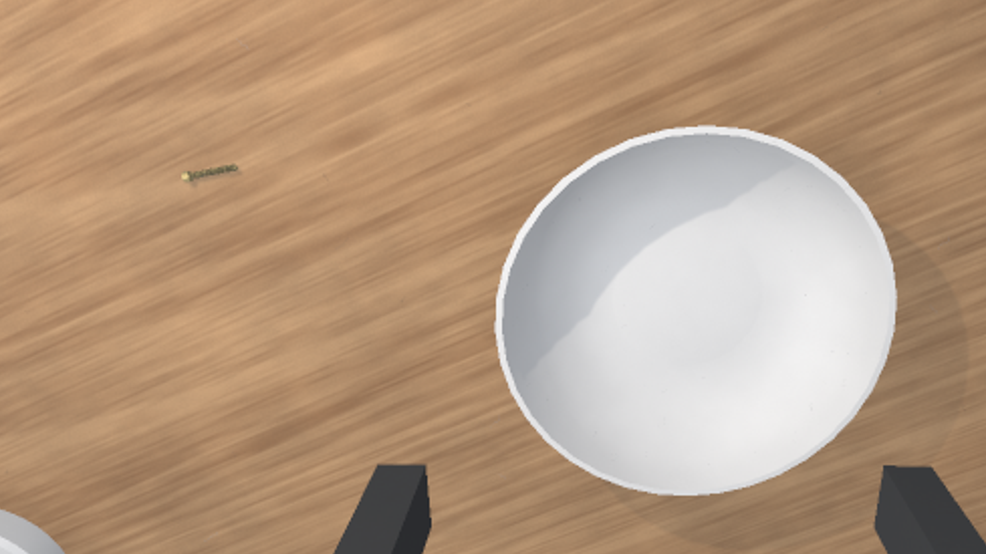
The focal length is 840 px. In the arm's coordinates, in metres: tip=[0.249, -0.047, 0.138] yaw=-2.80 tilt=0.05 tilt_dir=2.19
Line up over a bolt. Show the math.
Bolt: pixel (208, 172)
Spot straight below the gripper: (620, 193)
Gap right in the picture ≈ -0.182 m
Gap up in the picture ≈ 0.005 m
Picture right, in the arm's axes = (cos(yaw), sin(yaw)) = (cos(-2.80), sin(-2.80)) = (-0.942, -0.335)
Picture up, in the arm's axes = (-sin(yaw), cos(yaw)) = (0.335, -0.942)
Move = gap right × picture right + gap up × picture up = -0.182 × (-0.942, -0.335) + 0.005 × (0.335, -0.942) = (0.173, 0.056) m
New position = tip + move = (0.249, -0.047) + (0.173, 0.056) = (0.422, 0.009) m
Length of the move = √(0.173² + 0.056²) = 0.182 m
Already lined up (within 0.02 m)? 0.182 ≥ 0.02, so no
